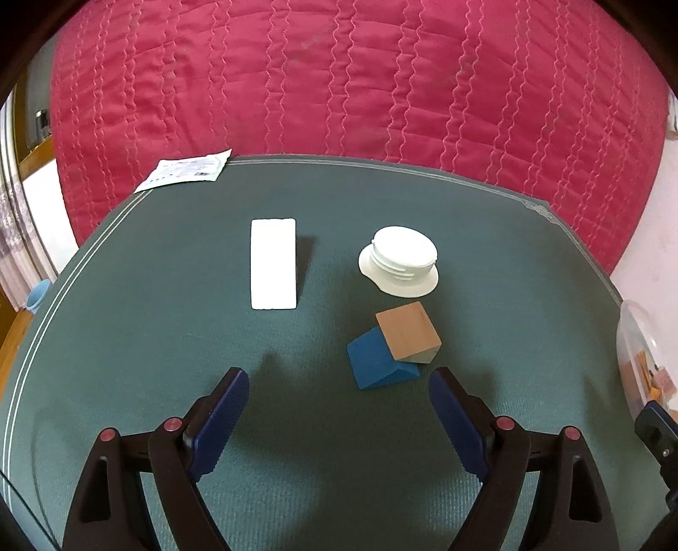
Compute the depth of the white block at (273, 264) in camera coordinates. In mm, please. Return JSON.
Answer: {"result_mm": 162}
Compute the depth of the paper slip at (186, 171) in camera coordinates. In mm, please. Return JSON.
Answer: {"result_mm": 317}
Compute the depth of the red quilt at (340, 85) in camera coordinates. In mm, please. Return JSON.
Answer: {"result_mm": 308}
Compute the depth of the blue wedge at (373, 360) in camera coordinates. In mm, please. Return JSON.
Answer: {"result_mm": 137}
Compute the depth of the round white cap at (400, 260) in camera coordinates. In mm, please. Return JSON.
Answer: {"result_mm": 181}
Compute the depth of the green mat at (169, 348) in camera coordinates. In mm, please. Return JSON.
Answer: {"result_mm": 141}
